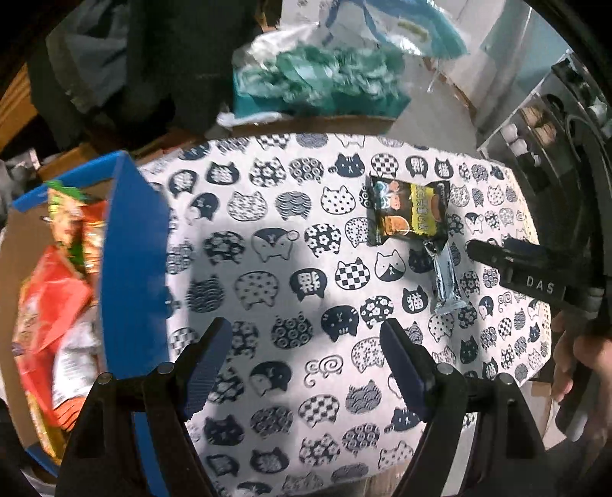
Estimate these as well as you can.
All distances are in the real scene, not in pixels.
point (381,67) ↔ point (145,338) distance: 47cm
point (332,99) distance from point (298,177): 20cm
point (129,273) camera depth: 14cm
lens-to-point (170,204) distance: 23cm
